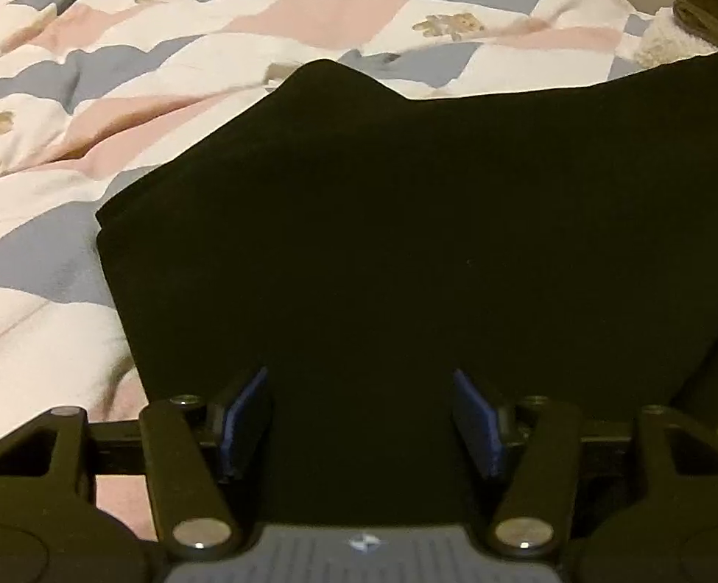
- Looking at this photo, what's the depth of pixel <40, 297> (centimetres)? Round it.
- Estimated at 21 cm.
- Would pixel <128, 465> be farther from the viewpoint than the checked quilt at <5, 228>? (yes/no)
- No
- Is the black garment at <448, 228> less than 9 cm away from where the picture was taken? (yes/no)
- No
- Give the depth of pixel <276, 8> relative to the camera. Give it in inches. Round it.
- Around 20 in.
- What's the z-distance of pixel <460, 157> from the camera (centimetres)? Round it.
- About 24 cm from the camera.
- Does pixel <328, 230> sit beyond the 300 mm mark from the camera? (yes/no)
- No
